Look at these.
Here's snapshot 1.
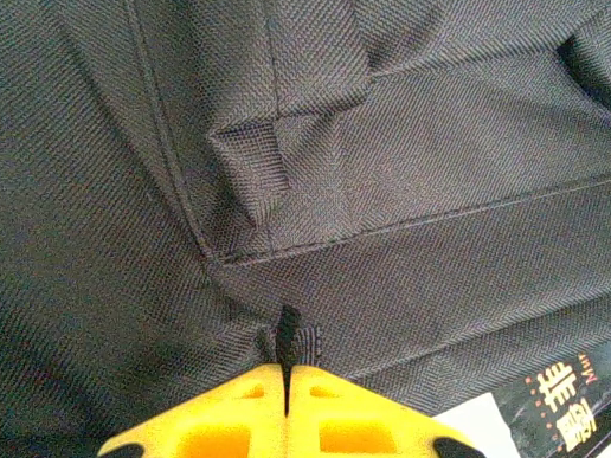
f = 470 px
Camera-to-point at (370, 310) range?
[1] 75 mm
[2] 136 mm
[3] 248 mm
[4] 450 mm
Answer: 2
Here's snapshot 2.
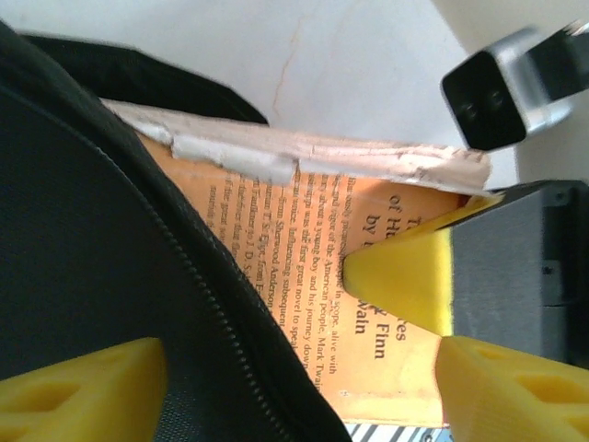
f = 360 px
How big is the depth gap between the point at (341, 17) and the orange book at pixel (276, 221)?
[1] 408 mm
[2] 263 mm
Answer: 2
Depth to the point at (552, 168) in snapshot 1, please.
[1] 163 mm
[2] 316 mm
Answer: 1
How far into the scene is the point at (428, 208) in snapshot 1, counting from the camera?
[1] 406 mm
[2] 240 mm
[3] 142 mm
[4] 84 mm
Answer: 3
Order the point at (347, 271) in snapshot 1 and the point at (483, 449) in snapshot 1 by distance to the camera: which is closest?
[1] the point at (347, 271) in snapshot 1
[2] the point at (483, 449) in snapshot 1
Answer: 1
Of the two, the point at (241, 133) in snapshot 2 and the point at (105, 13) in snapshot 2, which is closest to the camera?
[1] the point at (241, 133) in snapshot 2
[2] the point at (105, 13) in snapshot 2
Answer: 1
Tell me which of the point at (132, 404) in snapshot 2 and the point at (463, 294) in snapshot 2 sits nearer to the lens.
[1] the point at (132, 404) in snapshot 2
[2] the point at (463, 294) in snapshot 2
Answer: 1
